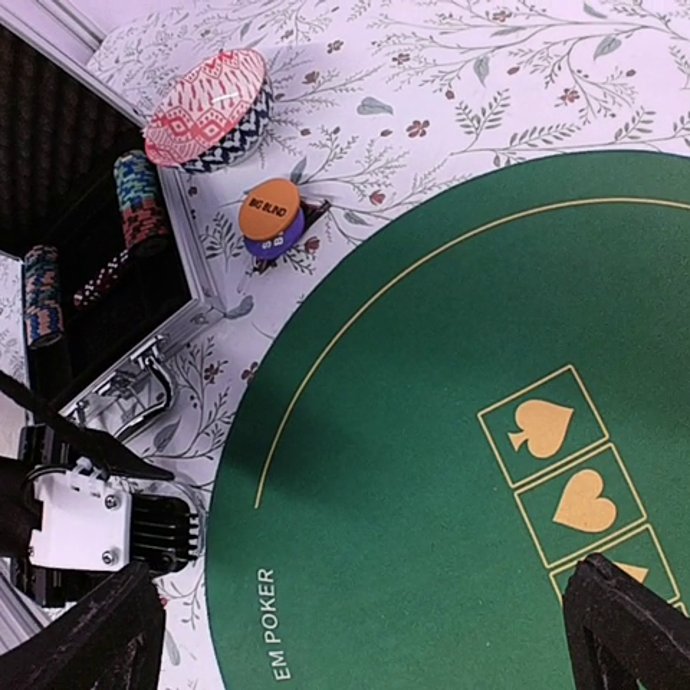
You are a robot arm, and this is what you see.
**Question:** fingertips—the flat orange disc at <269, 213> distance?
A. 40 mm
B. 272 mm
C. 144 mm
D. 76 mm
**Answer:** B.

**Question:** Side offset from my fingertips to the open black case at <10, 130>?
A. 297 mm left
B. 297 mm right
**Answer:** A.

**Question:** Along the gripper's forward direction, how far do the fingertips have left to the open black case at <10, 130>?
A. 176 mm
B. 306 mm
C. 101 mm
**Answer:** B.

